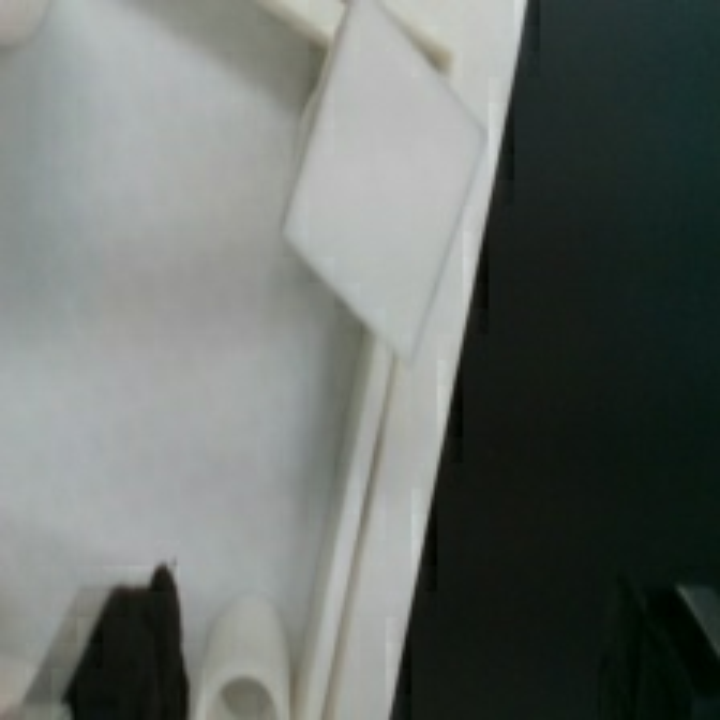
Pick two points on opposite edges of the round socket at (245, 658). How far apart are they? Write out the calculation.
Real size ≈ 3.0 cm
Endpoints: (204, 658), (287, 658)
Size in pixels = 287 - 204 = 83 px
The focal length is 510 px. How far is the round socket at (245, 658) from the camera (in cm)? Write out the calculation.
Depth = focal length * real size / size in pixels = 510 * 3.0 / 83 = 18.4 cm
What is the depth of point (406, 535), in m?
0.177
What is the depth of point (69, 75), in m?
0.169
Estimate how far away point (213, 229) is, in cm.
18.2
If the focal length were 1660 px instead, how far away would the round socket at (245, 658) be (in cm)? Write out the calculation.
Depth = focal length * real size / size in pixels = 1660 * 3.0 / 83 = 60.0 cm
